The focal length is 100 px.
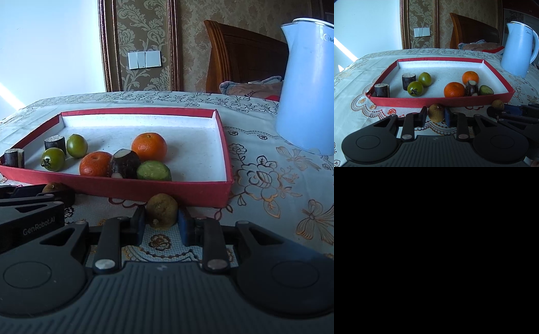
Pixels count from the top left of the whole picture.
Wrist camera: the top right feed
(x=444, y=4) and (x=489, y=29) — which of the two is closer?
(x=444, y=4)

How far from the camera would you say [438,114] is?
140mm

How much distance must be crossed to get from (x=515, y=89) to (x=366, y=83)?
46.6 cm

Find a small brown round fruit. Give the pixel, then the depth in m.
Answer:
(436, 113), 0.139 m

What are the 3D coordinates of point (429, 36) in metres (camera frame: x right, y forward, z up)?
(-0.064, 0.896, 0.506)

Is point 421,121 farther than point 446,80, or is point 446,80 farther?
point 446,80

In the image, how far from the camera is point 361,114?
153 mm

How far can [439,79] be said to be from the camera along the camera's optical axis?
0.856 feet

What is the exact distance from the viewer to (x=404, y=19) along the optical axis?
2.148 ft

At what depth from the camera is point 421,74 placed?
223 mm

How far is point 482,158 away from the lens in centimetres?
3.8

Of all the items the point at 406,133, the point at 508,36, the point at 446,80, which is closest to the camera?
the point at 406,133

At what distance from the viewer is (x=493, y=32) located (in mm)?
1648

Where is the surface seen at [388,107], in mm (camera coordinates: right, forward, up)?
(-96, 178, -44)

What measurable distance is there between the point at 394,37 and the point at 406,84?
2.415 ft

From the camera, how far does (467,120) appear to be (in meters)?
0.089

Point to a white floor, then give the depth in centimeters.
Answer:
(433, 90), 22.2 centimeters

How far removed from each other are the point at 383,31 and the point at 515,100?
0.960 meters

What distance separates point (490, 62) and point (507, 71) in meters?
0.095
